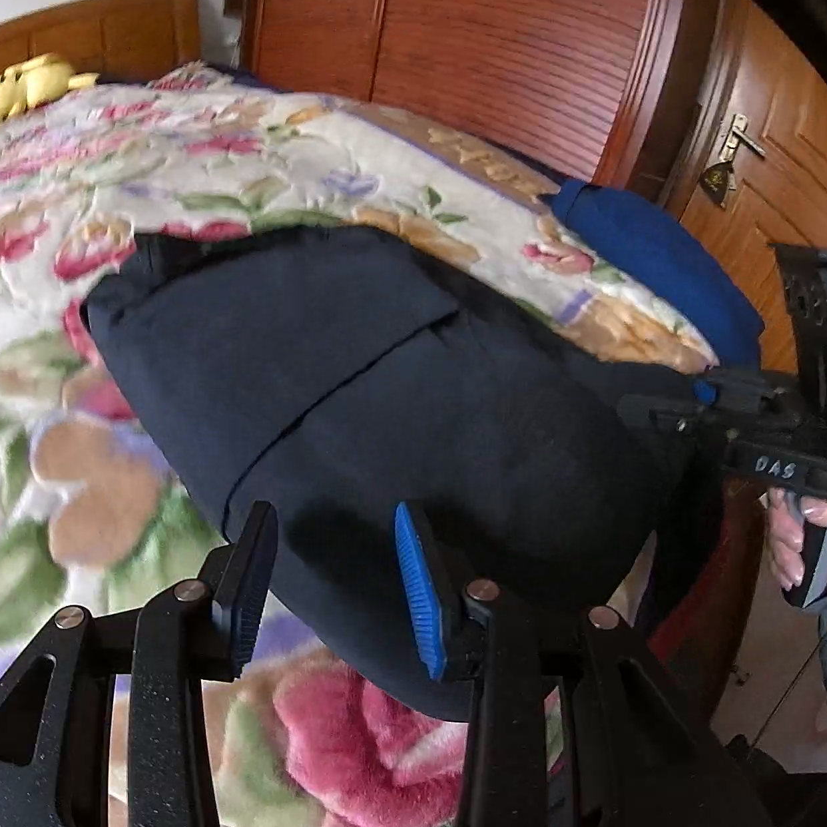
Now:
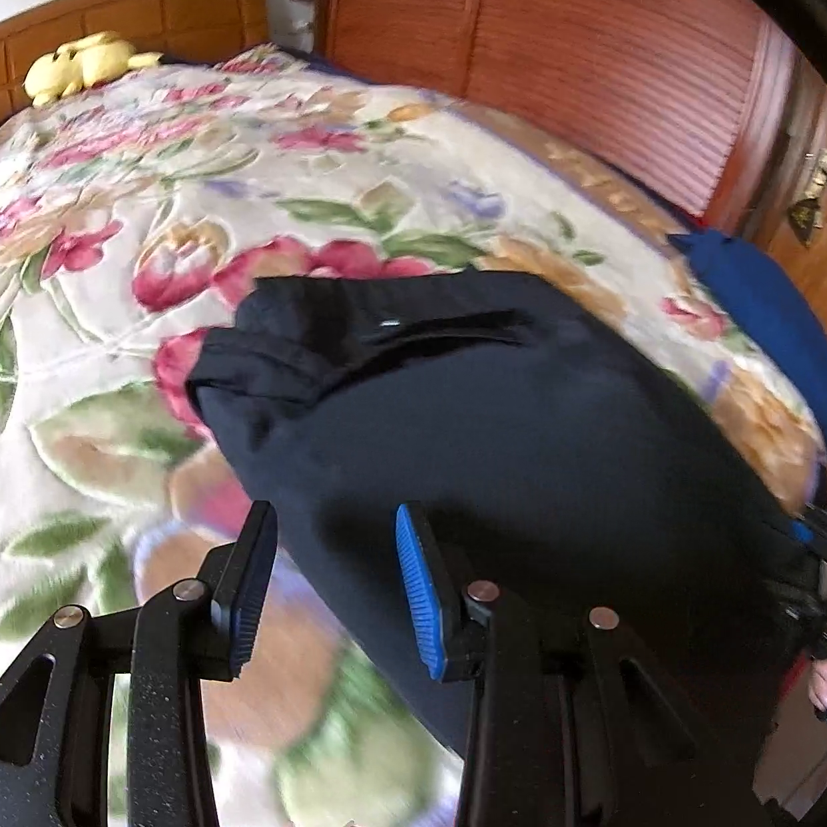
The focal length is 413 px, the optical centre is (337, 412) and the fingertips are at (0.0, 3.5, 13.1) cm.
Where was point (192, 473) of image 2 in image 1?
[80, 381]
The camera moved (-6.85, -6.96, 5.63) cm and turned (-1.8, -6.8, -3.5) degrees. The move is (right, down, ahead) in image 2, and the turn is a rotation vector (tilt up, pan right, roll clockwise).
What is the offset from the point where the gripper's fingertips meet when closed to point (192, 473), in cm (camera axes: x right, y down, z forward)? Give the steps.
Same point in image 1: (80, 381)
Lens distortion: too large to triangulate
Depth by eye ≈ 20.0 cm
Right of the camera ≈ -7.4 cm
Down from the camera ≈ 3.1 cm
Offset = (right, down, depth) − fingertips = (-7.4, 3.1, 20.0) − (0.0, 3.5, 13.1) = (-7.4, -0.4, 6.9) cm
If I closed now, would that point be between the fingertips? no
